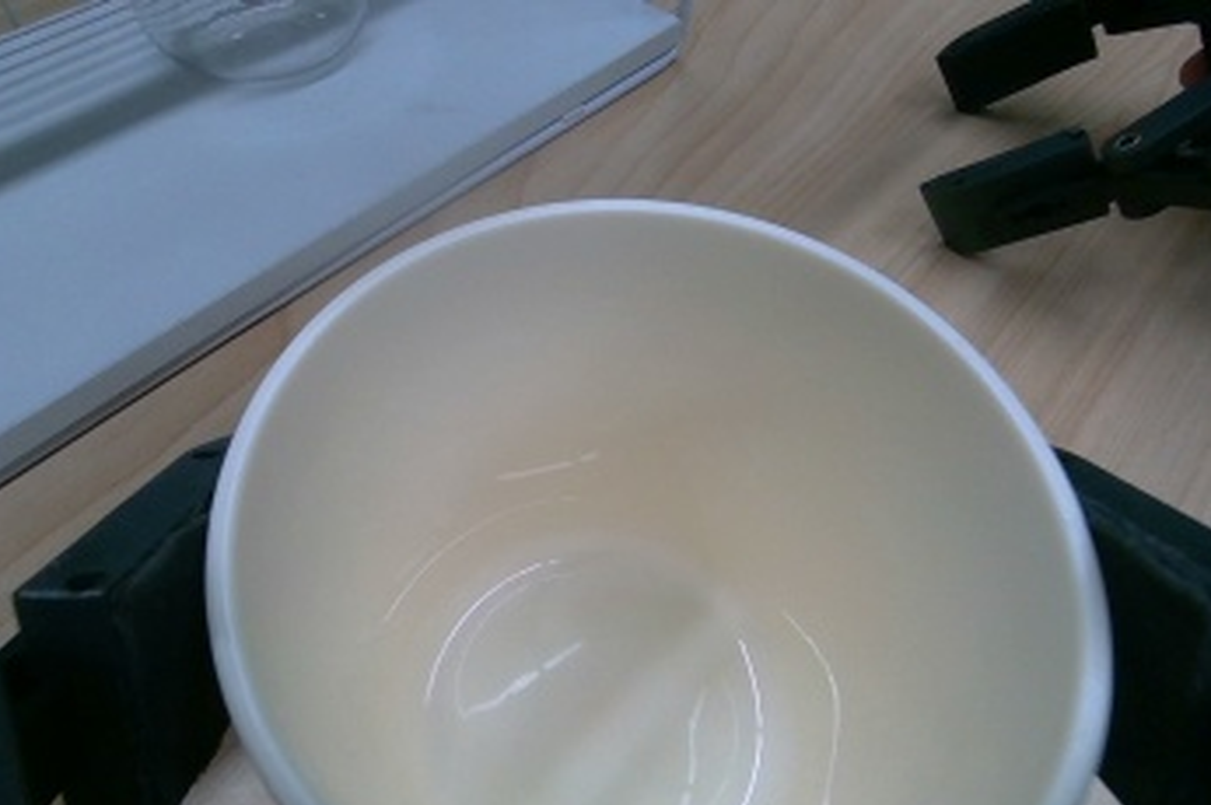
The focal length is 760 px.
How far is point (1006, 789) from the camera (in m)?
0.066
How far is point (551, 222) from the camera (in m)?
0.091
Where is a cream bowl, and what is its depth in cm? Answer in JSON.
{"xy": [656, 582], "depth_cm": 12.3}
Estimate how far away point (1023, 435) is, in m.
0.077
